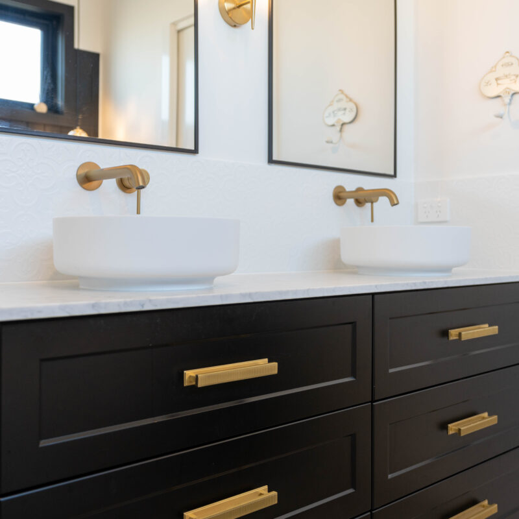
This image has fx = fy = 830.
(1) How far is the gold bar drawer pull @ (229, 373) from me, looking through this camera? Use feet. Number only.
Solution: 5.3
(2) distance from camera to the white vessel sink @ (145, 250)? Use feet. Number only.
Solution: 5.4
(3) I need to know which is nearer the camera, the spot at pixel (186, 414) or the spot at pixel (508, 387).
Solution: spot at pixel (186, 414)
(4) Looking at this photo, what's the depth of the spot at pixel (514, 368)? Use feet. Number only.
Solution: 7.3
